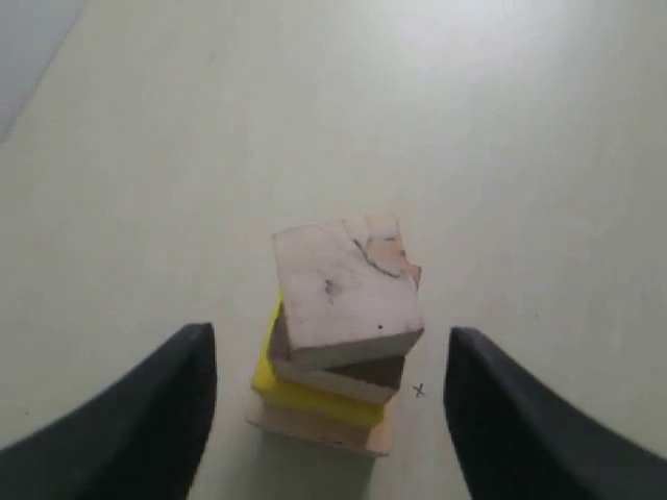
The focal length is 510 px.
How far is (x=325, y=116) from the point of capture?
0.445m

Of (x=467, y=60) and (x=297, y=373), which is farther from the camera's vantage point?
(x=467, y=60)

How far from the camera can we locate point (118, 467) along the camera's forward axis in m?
0.068

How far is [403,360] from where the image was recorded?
18.2 cm

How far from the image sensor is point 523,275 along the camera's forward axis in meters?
0.393

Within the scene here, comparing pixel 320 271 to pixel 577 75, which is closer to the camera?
pixel 320 271

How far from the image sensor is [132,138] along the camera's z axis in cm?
43.2

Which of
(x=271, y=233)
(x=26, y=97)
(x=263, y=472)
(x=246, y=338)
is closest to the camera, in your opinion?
(x=263, y=472)

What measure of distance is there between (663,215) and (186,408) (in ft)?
1.425

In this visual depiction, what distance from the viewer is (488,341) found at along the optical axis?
107mm

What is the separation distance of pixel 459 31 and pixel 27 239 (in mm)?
412

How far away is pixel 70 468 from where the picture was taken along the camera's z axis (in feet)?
0.206

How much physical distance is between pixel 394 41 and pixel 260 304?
0.275 m

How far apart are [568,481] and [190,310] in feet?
1.117

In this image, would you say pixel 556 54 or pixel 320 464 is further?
pixel 556 54

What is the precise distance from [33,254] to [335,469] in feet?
0.890

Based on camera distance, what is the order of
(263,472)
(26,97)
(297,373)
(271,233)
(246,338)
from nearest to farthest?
(297,373), (263,472), (246,338), (271,233), (26,97)

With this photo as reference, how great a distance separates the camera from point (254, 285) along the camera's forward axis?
1.263 ft

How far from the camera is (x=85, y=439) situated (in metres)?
0.071

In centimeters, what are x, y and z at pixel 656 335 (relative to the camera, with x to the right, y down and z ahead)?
(23.6, 7.9, 37.7)

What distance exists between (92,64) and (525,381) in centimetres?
47.6

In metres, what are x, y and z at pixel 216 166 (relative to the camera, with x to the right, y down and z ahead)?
(-0.095, -0.050, 0.423)

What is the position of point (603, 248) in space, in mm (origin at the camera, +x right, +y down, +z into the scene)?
(212, 17, 403)
